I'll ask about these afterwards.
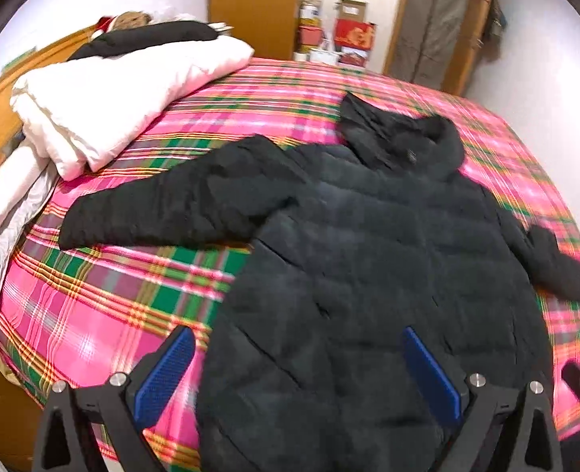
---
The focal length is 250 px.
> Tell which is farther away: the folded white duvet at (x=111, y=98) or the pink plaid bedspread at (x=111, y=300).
the folded white duvet
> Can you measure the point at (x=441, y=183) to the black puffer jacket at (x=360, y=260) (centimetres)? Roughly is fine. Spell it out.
twenty-five centimetres
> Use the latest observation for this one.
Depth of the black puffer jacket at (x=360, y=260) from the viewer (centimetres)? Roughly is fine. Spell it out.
twenty-eight centimetres
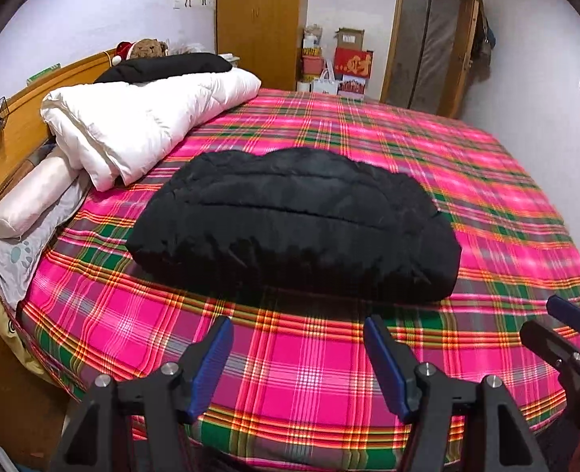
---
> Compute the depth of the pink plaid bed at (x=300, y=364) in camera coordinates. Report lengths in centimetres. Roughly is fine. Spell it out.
twenty-seven centimetres
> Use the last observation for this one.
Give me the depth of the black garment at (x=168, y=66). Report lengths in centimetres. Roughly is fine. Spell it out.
sixty-three centimetres
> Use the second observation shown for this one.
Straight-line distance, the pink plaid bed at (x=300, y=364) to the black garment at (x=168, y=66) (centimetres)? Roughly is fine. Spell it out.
ninety-four centimetres
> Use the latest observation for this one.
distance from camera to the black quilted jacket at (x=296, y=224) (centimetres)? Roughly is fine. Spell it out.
twenty-nine centimetres
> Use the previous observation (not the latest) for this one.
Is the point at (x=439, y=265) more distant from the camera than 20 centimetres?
yes
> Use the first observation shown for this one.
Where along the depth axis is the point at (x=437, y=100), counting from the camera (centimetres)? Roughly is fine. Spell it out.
eighty-four centimetres
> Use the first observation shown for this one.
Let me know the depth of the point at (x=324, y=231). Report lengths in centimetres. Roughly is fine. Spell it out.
thirty centimetres
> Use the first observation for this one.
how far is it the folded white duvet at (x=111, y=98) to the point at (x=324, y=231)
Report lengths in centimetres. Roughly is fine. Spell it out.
fifty-eight centimetres
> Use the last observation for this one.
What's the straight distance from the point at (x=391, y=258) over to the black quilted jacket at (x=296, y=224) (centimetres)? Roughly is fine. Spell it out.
thirteen centimetres
